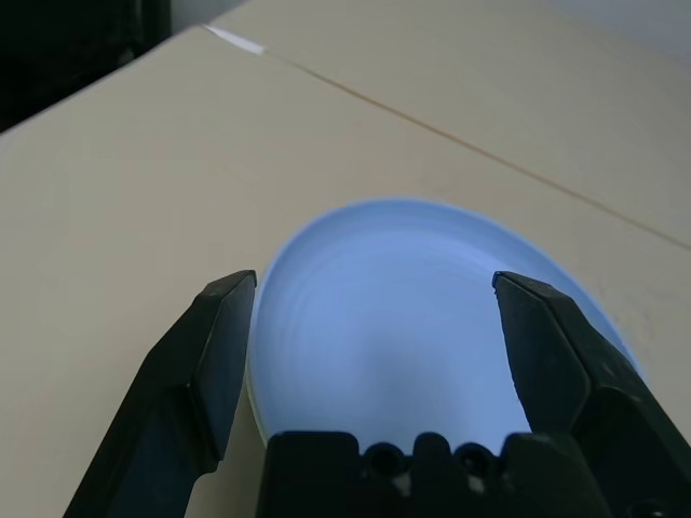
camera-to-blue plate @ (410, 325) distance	225 millimeters
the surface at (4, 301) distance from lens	187 millimeters
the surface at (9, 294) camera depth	190 millimeters
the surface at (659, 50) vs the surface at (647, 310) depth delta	443 millimeters
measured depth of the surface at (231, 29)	410 millimeters
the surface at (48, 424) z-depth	161 millimeters
